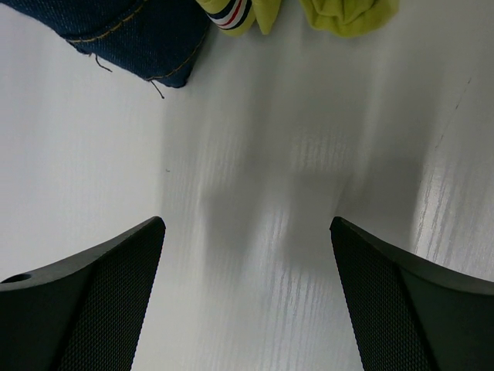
How far must the end effector move forward until its tips are level with the cloth at [151, 38], in millimeters? No need to be exact. Reply in plain English.

Approximately 39 mm.

quick check: the cloth at [151, 38] left or right of the tool tip
Reply in plain English.

Left!

